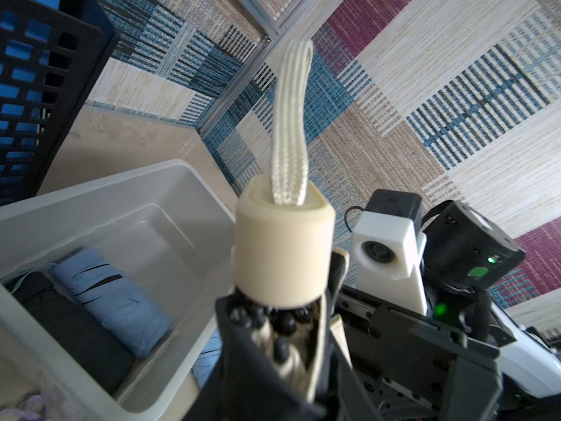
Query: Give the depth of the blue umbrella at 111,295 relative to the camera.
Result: approximately 0.319 m
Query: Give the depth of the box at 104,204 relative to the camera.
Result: approximately 0.322 m
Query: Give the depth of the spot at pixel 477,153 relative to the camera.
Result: approximately 0.519 m
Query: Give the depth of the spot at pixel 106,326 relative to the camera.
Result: approximately 0.303 m
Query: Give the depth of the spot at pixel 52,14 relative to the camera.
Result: approximately 0.180 m
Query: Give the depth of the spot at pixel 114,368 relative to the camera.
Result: approximately 0.279 m
